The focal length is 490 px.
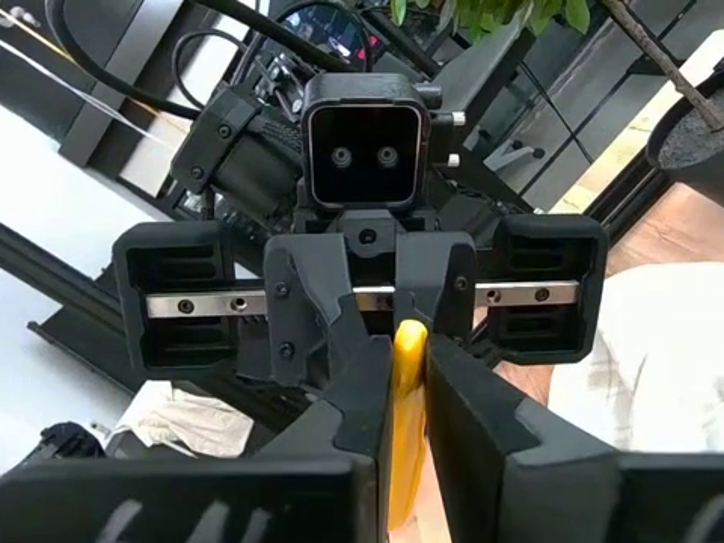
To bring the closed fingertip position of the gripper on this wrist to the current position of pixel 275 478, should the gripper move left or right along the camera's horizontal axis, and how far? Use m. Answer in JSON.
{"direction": "left", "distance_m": 0.018}

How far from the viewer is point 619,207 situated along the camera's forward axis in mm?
598

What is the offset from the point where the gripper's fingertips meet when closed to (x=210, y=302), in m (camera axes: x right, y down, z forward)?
(-0.071, -0.006, 0.083)

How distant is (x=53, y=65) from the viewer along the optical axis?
9.428 feet

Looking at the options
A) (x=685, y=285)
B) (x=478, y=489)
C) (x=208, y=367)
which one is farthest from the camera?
(x=685, y=285)

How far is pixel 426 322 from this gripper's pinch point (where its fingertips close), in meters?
0.041

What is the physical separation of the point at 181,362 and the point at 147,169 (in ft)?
10.988

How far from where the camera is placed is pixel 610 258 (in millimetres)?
583

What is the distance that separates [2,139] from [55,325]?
1.182m

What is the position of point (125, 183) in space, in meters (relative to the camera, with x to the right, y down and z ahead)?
(-1.541, -0.576, 3.192)

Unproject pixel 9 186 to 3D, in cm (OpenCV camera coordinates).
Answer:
(-209.0, -50.5, 289.2)

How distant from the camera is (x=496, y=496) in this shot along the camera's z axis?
60 millimetres

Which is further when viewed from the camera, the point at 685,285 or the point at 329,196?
the point at 685,285

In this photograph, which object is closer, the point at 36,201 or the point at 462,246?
the point at 462,246

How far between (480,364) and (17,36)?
143.43 inches

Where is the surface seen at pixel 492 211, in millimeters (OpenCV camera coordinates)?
(148, -68, 556)

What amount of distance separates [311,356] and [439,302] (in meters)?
0.051

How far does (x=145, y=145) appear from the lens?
3153mm

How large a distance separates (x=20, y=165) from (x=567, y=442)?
360.3cm

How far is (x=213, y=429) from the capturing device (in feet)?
5.811

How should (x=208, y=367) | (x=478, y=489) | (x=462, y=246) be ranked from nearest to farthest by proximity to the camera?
(x=478, y=489), (x=462, y=246), (x=208, y=367)

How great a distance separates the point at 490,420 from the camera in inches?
2.62

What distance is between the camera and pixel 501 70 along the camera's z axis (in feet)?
3.671

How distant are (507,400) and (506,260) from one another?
137 millimetres

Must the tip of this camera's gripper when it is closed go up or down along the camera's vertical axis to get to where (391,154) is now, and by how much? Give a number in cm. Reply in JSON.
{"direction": "up", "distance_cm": 6.6}

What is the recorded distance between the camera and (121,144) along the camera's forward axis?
3.120 metres
